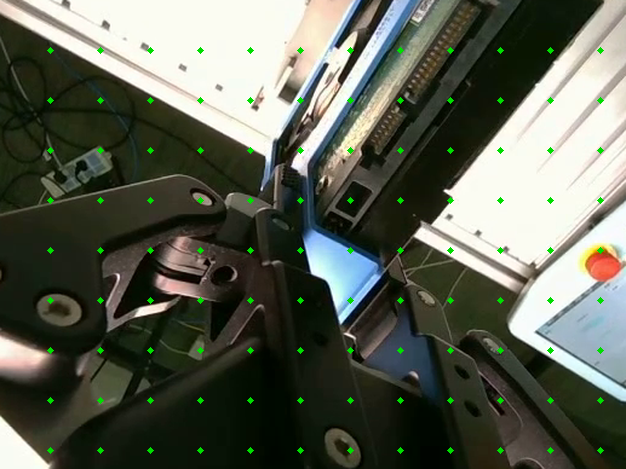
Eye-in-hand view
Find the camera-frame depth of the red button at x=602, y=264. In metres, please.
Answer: 0.495 m
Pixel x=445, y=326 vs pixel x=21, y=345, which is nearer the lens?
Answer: pixel x=21, y=345
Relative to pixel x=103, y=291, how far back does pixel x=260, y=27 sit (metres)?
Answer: 0.369 m
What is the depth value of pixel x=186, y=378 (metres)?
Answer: 0.071 m
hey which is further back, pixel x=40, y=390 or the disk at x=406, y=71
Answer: the disk at x=406, y=71
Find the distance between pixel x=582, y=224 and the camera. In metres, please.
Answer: 0.531 m
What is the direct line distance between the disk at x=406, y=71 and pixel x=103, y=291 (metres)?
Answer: 0.090 m
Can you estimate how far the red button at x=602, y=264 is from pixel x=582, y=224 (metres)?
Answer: 0.056 m
